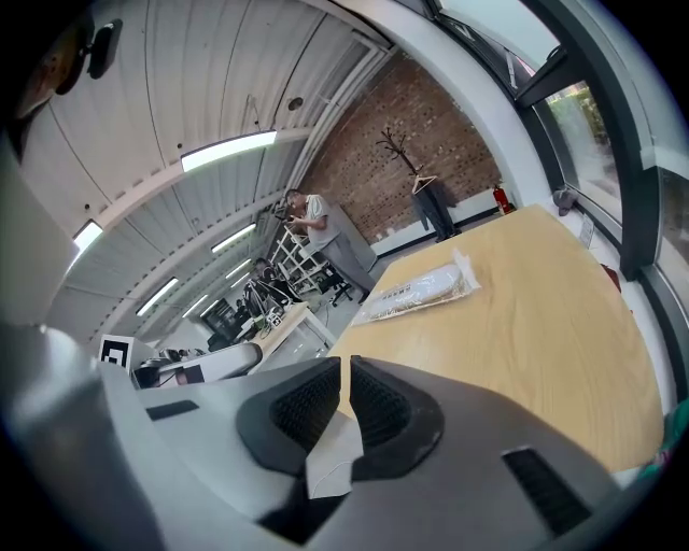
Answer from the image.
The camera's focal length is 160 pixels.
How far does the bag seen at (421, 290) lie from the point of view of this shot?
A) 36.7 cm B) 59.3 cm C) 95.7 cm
A) 36.7 cm
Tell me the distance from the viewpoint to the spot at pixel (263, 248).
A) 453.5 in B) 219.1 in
B) 219.1 in
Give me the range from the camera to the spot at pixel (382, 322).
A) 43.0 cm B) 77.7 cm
A) 43.0 cm
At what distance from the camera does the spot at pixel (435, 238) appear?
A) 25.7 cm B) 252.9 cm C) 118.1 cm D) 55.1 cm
B) 252.9 cm
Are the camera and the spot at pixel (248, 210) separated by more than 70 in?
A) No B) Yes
B) Yes
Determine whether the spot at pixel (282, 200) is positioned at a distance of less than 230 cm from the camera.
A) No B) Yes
A) No
